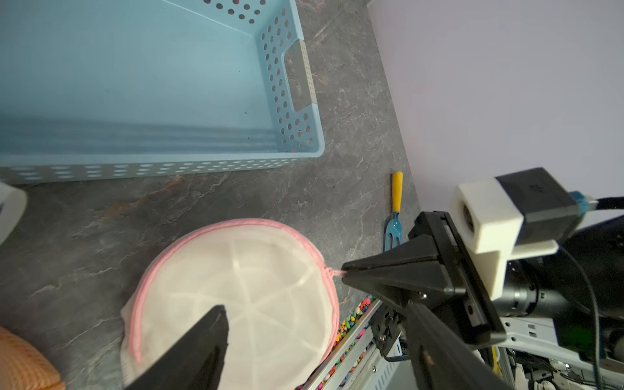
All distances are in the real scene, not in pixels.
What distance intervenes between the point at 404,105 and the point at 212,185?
59.7 centimetres

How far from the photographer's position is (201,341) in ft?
0.240

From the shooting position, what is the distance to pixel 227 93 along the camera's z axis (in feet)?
0.936

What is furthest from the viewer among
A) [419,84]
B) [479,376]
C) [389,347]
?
[419,84]

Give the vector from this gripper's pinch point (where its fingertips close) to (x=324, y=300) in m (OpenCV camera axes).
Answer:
(0.008, 0.033, 0.085)

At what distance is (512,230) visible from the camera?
4.38 inches

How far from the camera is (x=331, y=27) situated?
49.1 cm

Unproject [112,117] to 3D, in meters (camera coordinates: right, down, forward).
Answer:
(-0.186, -0.065, 0.202)

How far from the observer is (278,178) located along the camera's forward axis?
32.1cm

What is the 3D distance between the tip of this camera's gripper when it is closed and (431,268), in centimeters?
10.7

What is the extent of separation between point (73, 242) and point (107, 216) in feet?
0.088

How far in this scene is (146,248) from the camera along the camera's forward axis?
20.4cm

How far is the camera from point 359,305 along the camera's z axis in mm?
397

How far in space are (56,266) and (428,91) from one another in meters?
0.741

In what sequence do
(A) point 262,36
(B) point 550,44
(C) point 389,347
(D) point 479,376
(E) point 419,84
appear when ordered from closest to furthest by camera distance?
(D) point 479,376, (A) point 262,36, (C) point 389,347, (B) point 550,44, (E) point 419,84

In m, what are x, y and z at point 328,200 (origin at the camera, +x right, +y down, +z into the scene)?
(0.025, 0.013, 0.388)

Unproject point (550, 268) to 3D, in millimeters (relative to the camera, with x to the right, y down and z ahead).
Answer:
(176, 53, 163)

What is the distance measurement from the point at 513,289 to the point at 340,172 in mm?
297

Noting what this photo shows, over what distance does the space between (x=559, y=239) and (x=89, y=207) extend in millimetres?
328

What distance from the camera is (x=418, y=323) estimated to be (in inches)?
3.37

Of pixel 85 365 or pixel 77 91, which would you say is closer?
pixel 85 365

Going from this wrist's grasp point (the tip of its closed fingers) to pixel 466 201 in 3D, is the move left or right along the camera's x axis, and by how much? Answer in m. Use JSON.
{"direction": "right", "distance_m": 0.085}

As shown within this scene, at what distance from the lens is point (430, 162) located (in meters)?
0.633

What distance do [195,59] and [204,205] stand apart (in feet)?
0.541

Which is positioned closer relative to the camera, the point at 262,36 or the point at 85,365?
the point at 85,365

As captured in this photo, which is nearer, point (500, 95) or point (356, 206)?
point (356, 206)

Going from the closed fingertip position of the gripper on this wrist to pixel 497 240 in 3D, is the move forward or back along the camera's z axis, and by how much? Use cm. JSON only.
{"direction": "forward", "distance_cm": 2.1}
